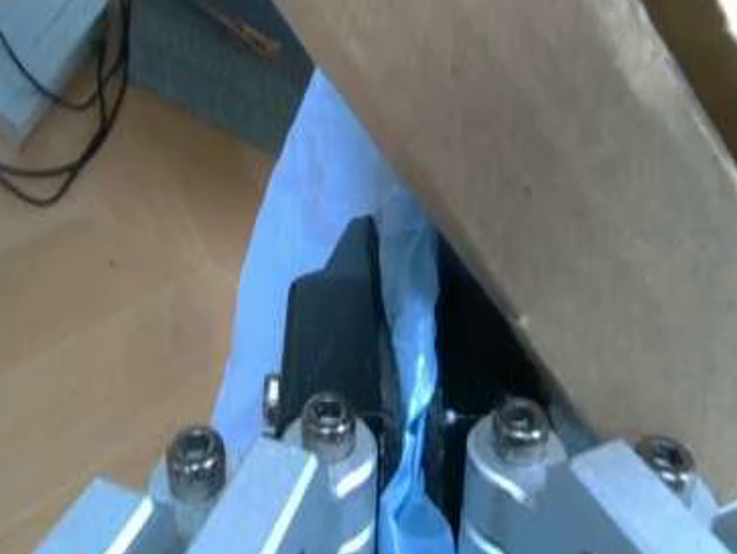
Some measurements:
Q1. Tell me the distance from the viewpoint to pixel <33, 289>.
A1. 88.4 cm

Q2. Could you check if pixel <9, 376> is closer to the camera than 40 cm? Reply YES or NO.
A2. NO

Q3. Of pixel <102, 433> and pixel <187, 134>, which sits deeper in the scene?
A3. pixel <187, 134>

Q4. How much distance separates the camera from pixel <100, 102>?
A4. 102.8 cm

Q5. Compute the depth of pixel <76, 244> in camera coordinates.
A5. 93.1 cm

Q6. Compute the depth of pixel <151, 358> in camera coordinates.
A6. 91.5 cm

